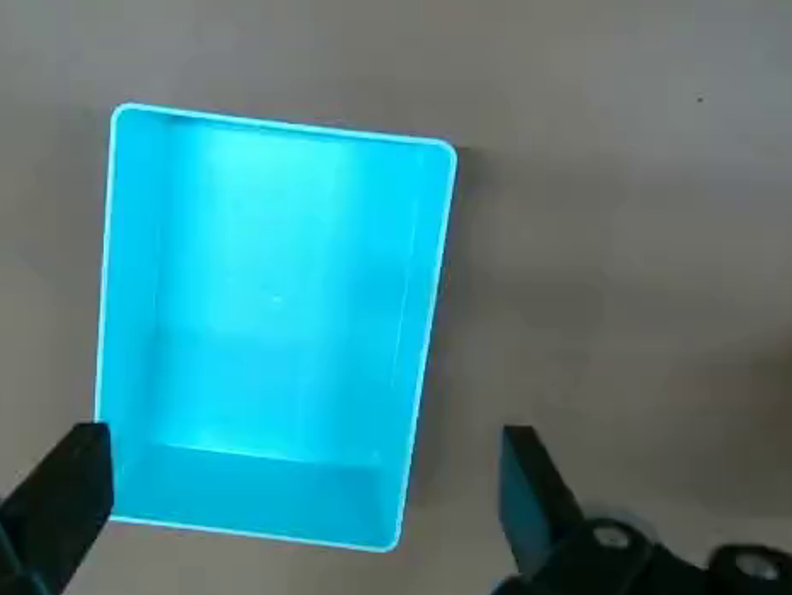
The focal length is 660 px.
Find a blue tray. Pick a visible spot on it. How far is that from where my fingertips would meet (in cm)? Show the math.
Where the fingertips would meet: pixel (309, 436), depth ≈ 15.6 cm
Blue tray: pixel (274, 313), depth ≈ 57.9 cm
Forward = object depth - fingertip depth = 57.9 - 15.6 = 42.3 cm
Right of the fingertips ≈ -5.3 cm
Down from the fingertips ≈ 3.0 cm
Total distance = √(forward² + right² + down²) = √(42.3² + (-5.3)² + 3.0²) = 42.7 cm
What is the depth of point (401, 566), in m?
0.621
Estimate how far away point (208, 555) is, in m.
0.622
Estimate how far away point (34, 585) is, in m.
0.081
